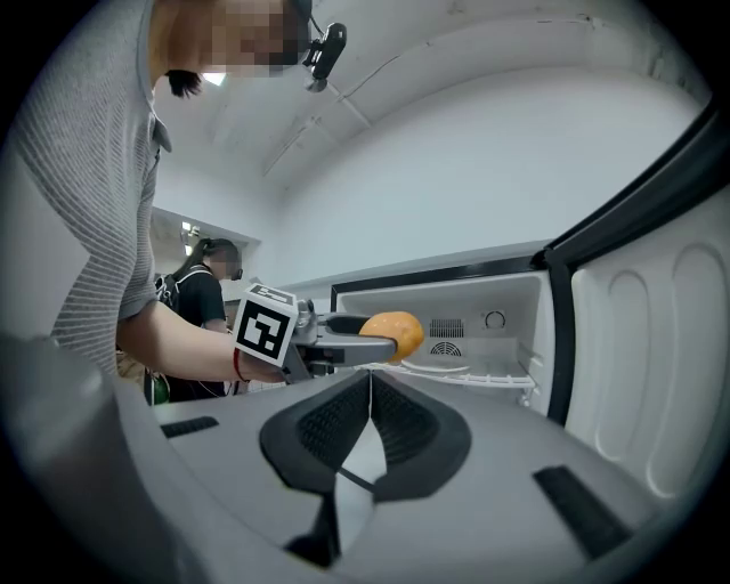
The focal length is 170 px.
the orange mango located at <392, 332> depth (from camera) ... 21.3 cm.
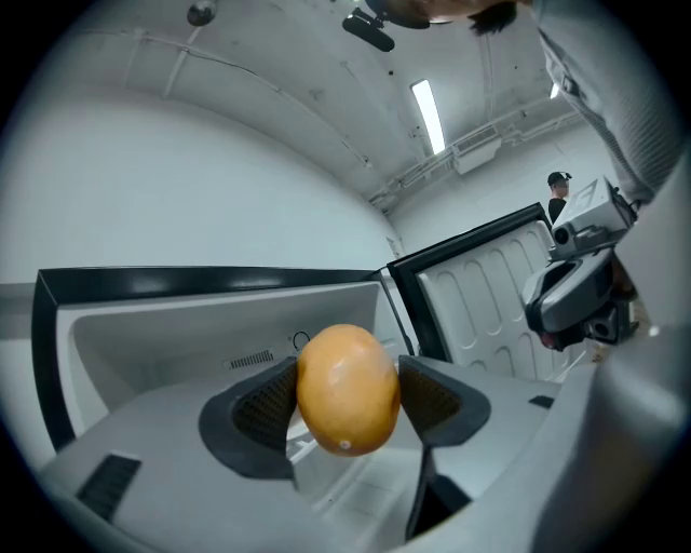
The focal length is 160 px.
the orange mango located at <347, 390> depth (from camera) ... 8.1 cm.
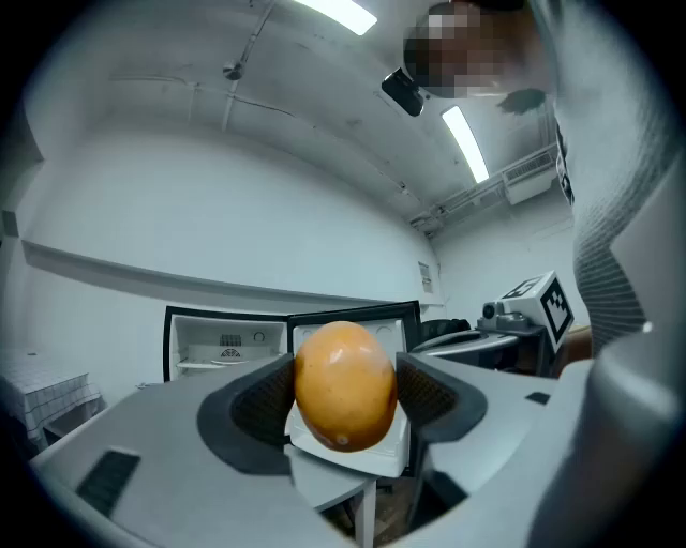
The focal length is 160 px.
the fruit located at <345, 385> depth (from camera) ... 8.1 cm.
